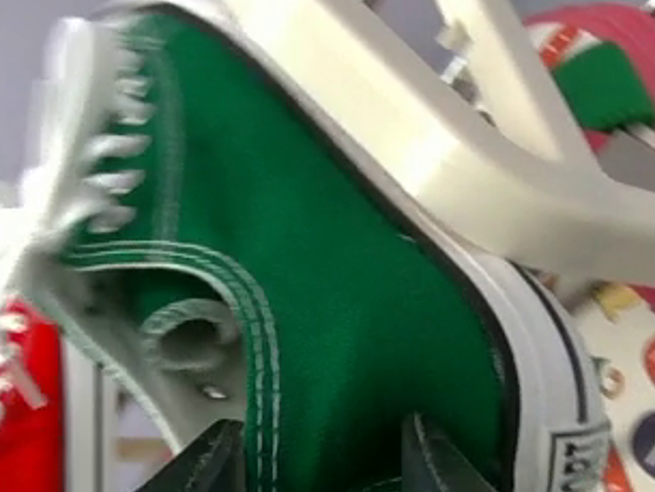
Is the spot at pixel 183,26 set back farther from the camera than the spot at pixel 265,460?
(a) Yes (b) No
(a) Yes

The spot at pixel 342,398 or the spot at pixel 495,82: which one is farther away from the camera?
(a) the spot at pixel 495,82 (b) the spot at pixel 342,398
(a) the spot at pixel 495,82

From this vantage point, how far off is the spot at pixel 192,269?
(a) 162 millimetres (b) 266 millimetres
(a) 162 millimetres

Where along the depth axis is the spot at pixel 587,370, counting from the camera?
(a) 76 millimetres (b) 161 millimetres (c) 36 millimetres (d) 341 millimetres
(b) 161 millimetres

